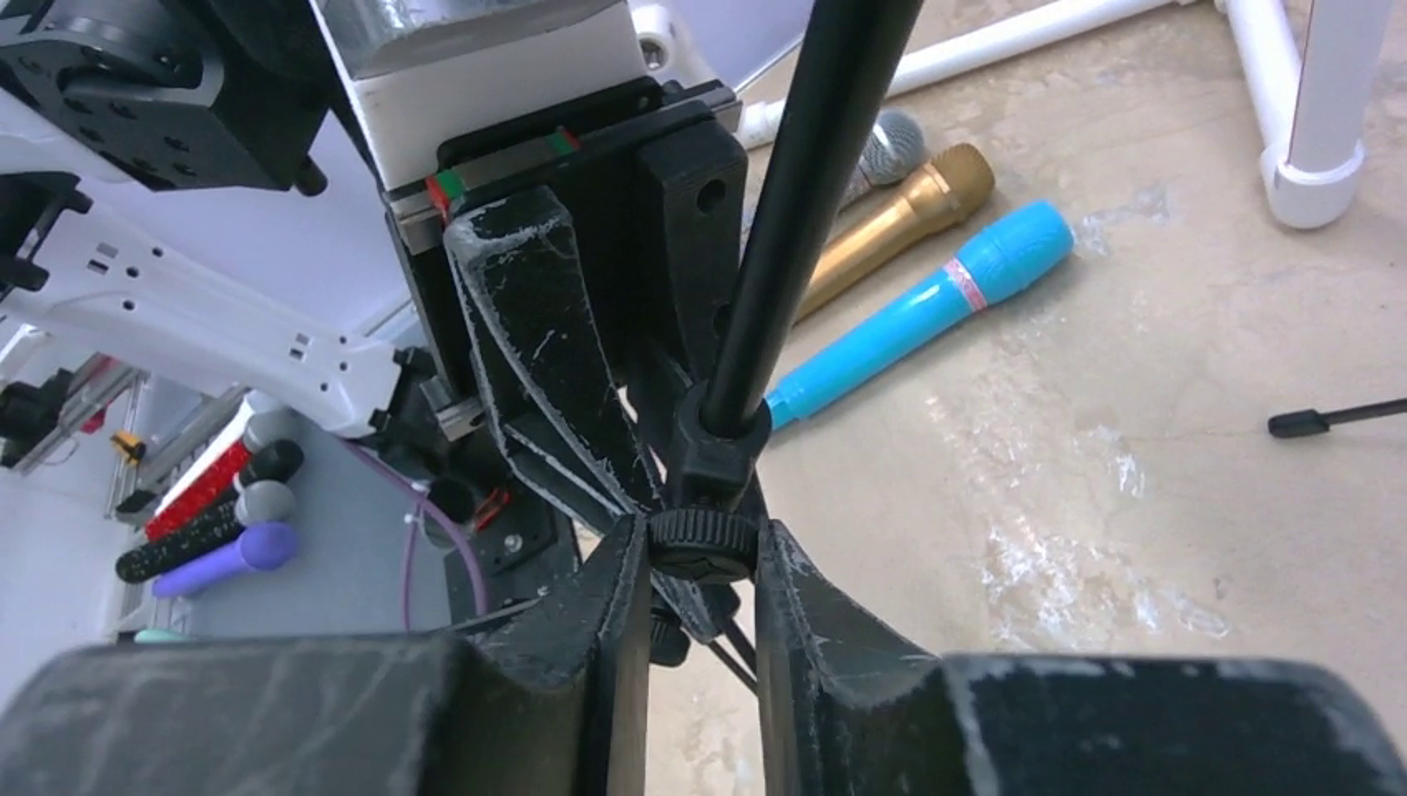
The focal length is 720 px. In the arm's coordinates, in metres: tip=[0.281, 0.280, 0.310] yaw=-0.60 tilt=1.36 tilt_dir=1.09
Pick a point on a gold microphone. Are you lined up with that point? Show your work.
Gold microphone: at (944, 189)
Spot straight below the gripper: (988, 702)
Gap right in the picture: about 0.036 m (as if seen from straight overhead; perspective puts the point's pixel left of the landing spot)
Gap up in the picture: about 0.305 m
Picture right, in the arm's axes = (cos(yaw), sin(yaw)) = (cos(-0.60), sin(-0.60)) = (0.825, -0.565)
Picture up, in the arm's axes = (-sin(yaw), cos(yaw)) = (0.565, 0.825)
Move = gap right * picture right + gap up * picture up = 0.036 * (0.825, -0.565) + 0.305 * (0.565, 0.825) = (0.202, 0.231) m
Target = tip + move = (0.281, 0.280) + (0.202, 0.231) = (0.483, 0.511) m
Length of the move = sqrt(0.202^2 + 0.231^2) = 0.307 m
Lined up (within 0.02 m)? 0.307 >= 0.02, so no
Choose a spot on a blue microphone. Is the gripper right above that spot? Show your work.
Blue microphone: at (1022, 244)
Spot straight below the gripper: (988, 702)
Gap right in the picture: about 0.072 m
Gap up in the picture: about 0.243 m
Picture right, in the arm's axes = (cos(yaw), sin(yaw)) = (cos(-0.60), sin(-0.60)) = (0.825, -0.565)
Picture up, in the arm's axes = (-sin(yaw), cos(yaw)) = (0.565, 0.825)
Move = gap right * picture right + gap up * picture up = 0.072 * (0.825, -0.565) + 0.243 * (0.565, 0.825) = (0.197, 0.160) m
Target = tip + move = (0.281, 0.280) + (0.197, 0.160) = (0.478, 0.440) m
Length of the move = sqrt(0.197^2 + 0.160^2) = 0.254 m
Lined up (within 0.02 m)? 0.254 >= 0.02, so no
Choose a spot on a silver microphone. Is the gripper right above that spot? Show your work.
Silver microphone: at (896, 153)
Spot straight below the gripper: (988, 702)
Gap right in the picture: about 0.010 m (as if seen from straight overhead; perspective puts the point's pixel left of the landing spot)
Gap up in the picture: about 0.356 m
Picture right, in the arm's axes = (cos(yaw), sin(yaw)) = (cos(-0.60), sin(-0.60)) = (0.825, -0.565)
Picture up, in the arm's axes = (-sin(yaw), cos(yaw)) = (0.565, 0.825)
Move = gap right * picture right + gap up * picture up = 0.010 * (0.825, -0.565) + 0.356 * (0.565, 0.825) = (0.209, 0.288) m
Target = tip + move = (0.281, 0.280) + (0.209, 0.288) = (0.490, 0.568) m
Length of the move = sqrt(0.209^2 + 0.288^2) = 0.356 m
Lined up (within 0.02 m)? 0.356 >= 0.02, so no
